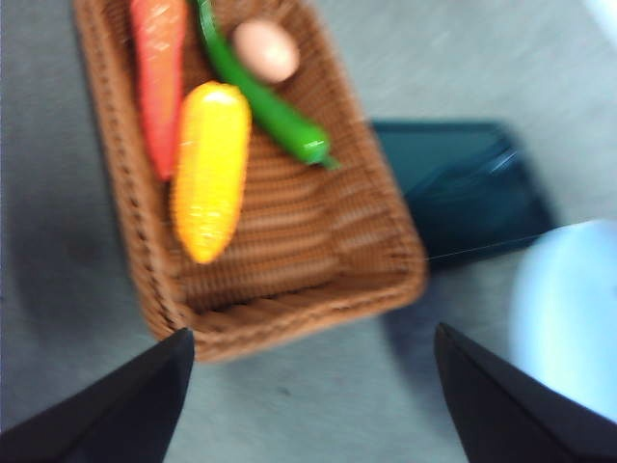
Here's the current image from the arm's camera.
distance camera to the pinkish egg-like ball near column 265, row 49 ... 37 centimetres.
the green pepper near column 265, row 101 camera depth ... 36 centimetres.
how much farther the red-orange carrot near column 159, row 68 is than the spot at pixel column 79, row 394 ... 23 centimetres.
